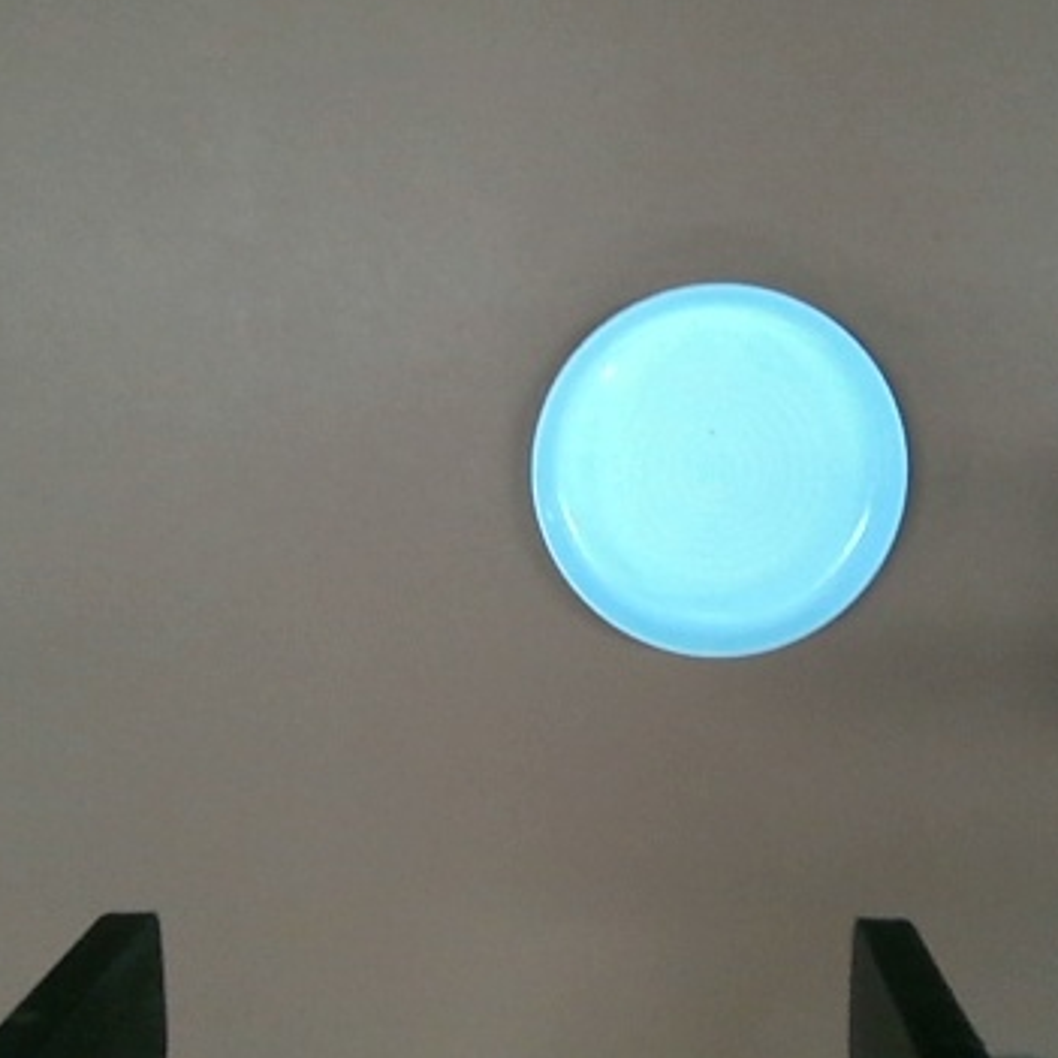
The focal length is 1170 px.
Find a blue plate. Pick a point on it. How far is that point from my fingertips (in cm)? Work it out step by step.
Where the fingertips would meet: at (506, 985), depth ≈ 16.4 cm
Blue plate: at (721, 468), depth ≈ 59.5 cm
Ahead = object depth − fingertip depth = 59.5 − 16.4 = 43.1 cm
Right of the fingertips ≈ 8.3 cm
Down from the fingertips ≈ -10.0 cm
Total distance = √(ahead² + right² + down²) = √(43.1² + 8.3² + (-10.0)²) = 45.0 cm
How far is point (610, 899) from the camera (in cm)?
63.8
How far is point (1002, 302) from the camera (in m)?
0.575
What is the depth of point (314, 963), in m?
0.658
